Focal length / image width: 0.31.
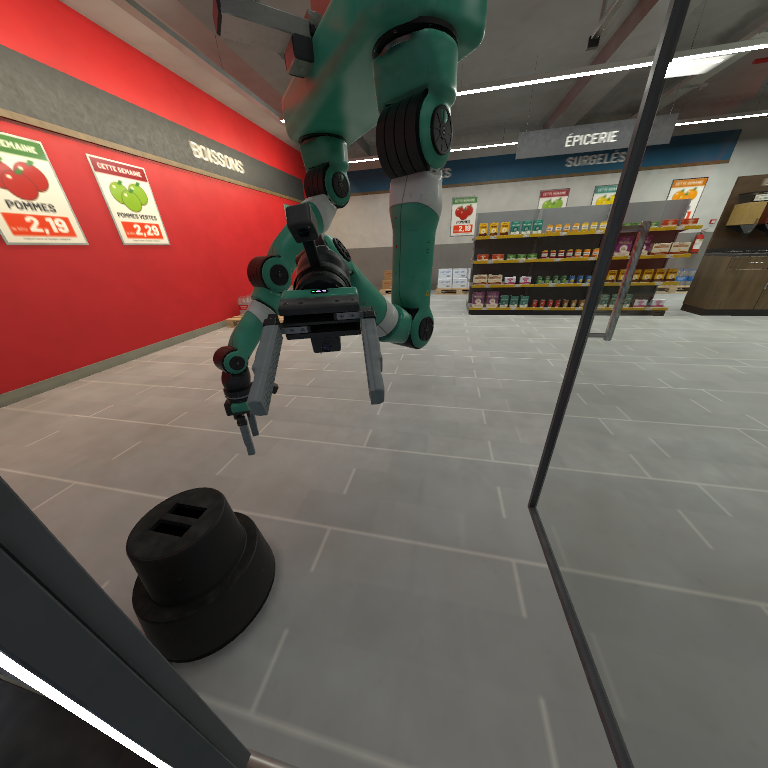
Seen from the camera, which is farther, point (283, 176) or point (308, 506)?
point (283, 176)

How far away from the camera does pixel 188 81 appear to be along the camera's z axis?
396.9 centimetres

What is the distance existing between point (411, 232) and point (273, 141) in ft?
25.610

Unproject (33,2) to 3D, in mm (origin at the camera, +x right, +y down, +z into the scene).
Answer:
(-3231, -3517, 2498)

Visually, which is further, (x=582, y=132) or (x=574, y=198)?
(x=574, y=198)

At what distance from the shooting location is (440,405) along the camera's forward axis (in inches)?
85.73

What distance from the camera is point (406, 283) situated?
1.656 ft

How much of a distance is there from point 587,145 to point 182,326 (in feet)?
21.580

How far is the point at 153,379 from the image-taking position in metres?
2.883

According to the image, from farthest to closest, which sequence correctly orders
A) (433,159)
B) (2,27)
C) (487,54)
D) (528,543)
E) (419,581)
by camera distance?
(487,54) > (2,27) > (528,543) > (419,581) > (433,159)

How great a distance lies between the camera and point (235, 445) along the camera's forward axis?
1825 millimetres

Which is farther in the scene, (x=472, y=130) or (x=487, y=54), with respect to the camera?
(x=472, y=130)

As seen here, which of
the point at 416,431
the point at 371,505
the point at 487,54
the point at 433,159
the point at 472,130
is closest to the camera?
the point at 433,159

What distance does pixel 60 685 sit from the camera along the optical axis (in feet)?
0.704

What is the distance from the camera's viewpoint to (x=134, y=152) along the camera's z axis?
130.78 inches

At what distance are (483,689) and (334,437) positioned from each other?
1.349 metres

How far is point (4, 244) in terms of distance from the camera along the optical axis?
7.927 ft

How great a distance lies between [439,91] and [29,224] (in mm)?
4175

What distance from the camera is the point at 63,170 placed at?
2755mm

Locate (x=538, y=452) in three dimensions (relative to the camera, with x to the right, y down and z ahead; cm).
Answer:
(93.8, 41.6, 164.6)

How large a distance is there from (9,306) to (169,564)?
3494 millimetres

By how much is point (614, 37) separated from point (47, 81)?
249.29 inches

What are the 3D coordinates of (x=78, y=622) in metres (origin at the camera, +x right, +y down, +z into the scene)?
(-0.252, 0.197, 0.224)
